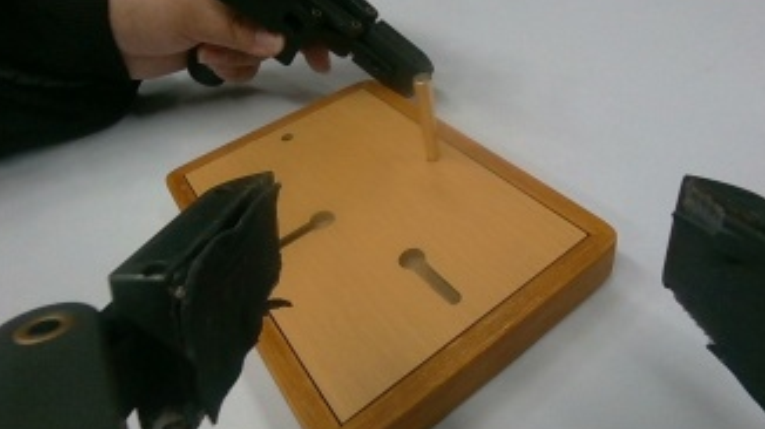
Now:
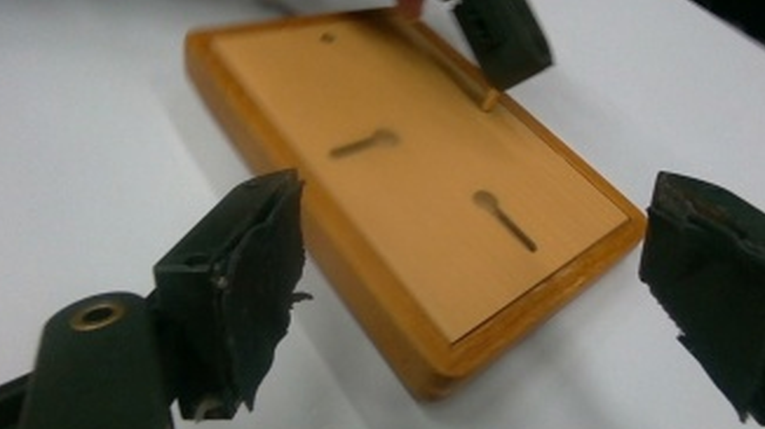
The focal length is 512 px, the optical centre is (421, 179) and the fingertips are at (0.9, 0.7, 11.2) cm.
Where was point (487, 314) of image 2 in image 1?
[387, 384]
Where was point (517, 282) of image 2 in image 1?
[429, 342]
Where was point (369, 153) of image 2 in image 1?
[303, 239]
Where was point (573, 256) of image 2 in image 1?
[503, 298]
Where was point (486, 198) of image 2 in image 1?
[416, 255]
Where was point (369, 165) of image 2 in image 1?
[300, 251]
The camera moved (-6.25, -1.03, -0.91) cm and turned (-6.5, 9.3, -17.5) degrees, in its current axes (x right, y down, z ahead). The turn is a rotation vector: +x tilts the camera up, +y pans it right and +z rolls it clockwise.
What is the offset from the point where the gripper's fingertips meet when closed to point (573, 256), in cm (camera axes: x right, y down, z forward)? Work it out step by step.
In image 1: (503, 298)
Lens distortion: small
Corrected for the turn = (503, 298) rotated by (6.5, -9.3, 17.5) degrees = (390, 244)
Shift in x = 390 − 573 = -183 px
Pixels from centre = 390 − 421 = -31 px
Depth = (focal length × move right − pixels from centre × move ahead) / shift = (512 × (-6.25) − (-31) × (-0.91)) / (-183) = (-3200 − 28.21) / (-183) = -3228.21 / (-183) = 17.6 cm
Right of the camera = (x − centre x) × depth / focal length = (573 − 421) × 17.6 / 512 = 5.2 cm
Down from the camera = (y − centre y) × depth / focal length = (256 − 179) × 17.6 / 512 = 2.6 cm
From the fingertips = (right, down, depth) − fingertips = (5.2, 2.6, 17.6) − (0.9, 0.7, 11.2) = (4.3, 1.9, 6.4) cm
Is that point where the fingertips would close? no
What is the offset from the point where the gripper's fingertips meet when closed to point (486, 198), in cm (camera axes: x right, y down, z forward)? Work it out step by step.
In image 1: (416, 255)
Lens distortion: small
Corrected for the turn = (416, 255) rotated by (6.5, -9.3, 17.5) degrees = (320, 180)
Shift in x = 320 − 486 = -166 px
Pixels from centre = 320 − 421 = -101 px
Depth = (focal length × move right − pixels from centre × move ahead) / shift = (512 × (-6.25) − (-101) × (-0.91)) / (-166) = (-3200 − 91.91) / (-166) = -3291.91 / (-166) = 19.8 cm
Right of the camera = (x − centre x) × depth / focal length = (486 − 421) × 19.8 / 512 = 2.5 cm
Down from the camera = (y − centre y) × depth / focal length = (198 − 179) × 19.8 / 512 = 0.7 cm
From the fingertips = (right, down, depth) − fingertips = (2.5, 0.7, 19.8) − (0.9, 0.7, 11.2) = (1.6, 0.0, 8.6) cm
Is that point where the fingertips would close? no
